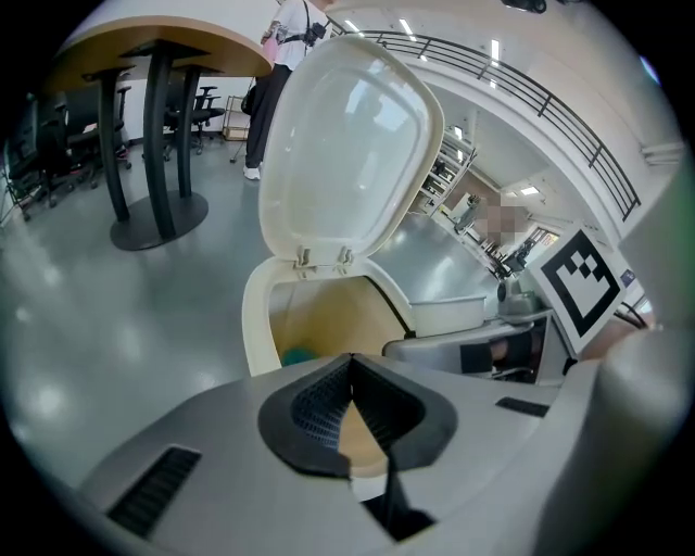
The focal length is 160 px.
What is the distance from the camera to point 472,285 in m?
1.68

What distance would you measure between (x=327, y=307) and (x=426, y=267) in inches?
49.77

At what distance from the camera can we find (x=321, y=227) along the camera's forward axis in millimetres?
188

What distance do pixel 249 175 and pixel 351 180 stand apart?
55.53 inches

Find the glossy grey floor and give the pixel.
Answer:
[87, 314]

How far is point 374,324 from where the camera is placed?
271 millimetres

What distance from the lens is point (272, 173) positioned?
117 millimetres

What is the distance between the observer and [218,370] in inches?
14.13

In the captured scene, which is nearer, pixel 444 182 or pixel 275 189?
pixel 275 189

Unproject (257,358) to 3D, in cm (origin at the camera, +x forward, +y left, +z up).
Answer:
(13.4, 8.5, -7.4)

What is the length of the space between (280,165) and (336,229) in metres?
0.10

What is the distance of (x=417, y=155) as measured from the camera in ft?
0.56

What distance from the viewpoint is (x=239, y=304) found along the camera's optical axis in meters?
0.51

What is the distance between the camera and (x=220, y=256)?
581 millimetres

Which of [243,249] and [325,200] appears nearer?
[325,200]

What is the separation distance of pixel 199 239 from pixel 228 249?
156 millimetres

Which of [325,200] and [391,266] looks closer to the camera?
[325,200]

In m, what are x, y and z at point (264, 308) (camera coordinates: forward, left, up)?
(0.159, 0.088, -0.031)

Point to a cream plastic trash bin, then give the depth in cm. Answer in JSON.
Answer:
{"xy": [261, 327], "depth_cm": 14.8}
